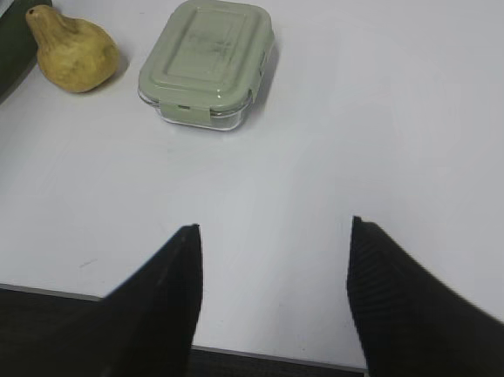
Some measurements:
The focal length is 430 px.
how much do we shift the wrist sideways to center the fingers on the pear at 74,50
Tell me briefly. My estimate is 18.4 cm to the left.
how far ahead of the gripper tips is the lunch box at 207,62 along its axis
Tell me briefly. 29.3 cm.
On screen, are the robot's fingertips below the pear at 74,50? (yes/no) Yes.
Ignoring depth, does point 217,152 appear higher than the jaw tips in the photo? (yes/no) Yes.
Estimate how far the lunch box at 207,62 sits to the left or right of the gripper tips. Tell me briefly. I'd say 5.7 cm to the left.
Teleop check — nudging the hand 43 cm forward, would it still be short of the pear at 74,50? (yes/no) No
